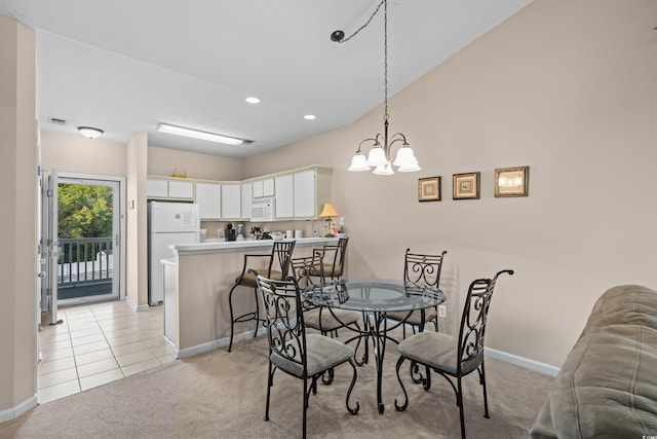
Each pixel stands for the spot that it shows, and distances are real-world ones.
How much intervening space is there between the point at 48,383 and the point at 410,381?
9.69 ft

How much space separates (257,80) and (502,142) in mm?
2501

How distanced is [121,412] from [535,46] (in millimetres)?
4377

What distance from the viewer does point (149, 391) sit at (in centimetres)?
238

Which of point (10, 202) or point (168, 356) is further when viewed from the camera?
point (168, 356)

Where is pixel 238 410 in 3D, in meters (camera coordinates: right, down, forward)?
(-0.63, 1.33, 2.13)

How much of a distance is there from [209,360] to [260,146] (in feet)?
12.3

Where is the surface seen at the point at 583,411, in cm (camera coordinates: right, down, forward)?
(56, 42, 67)

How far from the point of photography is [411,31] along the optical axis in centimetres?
275

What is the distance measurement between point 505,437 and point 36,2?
161 inches

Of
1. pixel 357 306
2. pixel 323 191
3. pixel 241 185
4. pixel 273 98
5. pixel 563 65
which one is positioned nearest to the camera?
pixel 357 306

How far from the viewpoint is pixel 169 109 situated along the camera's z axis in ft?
12.3

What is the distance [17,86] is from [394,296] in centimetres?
305

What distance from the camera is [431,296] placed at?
234 cm

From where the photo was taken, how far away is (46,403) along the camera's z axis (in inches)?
87.5

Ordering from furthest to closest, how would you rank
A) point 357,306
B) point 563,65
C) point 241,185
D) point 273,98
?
point 241,185 → point 273,98 → point 563,65 → point 357,306

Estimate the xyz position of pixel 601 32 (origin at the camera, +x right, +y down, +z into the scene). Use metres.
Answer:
(2.14, -1.47, 2.40)

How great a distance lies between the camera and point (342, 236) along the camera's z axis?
426cm

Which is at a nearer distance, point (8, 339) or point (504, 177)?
point (8, 339)

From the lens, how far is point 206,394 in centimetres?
233

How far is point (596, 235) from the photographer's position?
7.93 ft

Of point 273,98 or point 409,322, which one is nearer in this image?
point 409,322

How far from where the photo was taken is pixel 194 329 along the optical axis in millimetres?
3057
